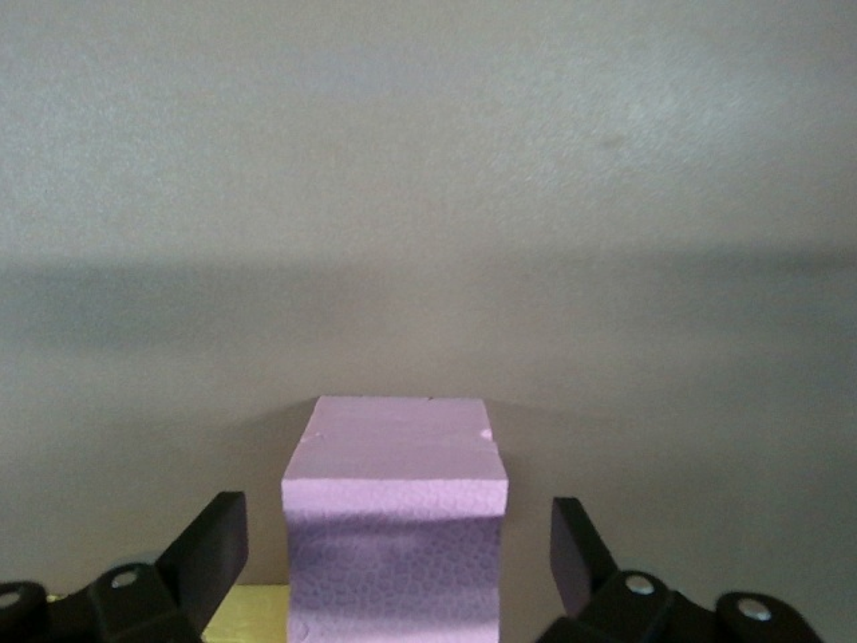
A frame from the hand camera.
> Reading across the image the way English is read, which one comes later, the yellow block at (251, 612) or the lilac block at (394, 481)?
the lilac block
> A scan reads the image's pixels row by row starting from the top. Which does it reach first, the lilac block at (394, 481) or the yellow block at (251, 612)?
the lilac block
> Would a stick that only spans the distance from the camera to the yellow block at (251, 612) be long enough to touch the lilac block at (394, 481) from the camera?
yes
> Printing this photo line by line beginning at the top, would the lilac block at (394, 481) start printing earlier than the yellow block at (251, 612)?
yes
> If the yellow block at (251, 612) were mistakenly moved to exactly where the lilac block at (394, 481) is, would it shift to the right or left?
right
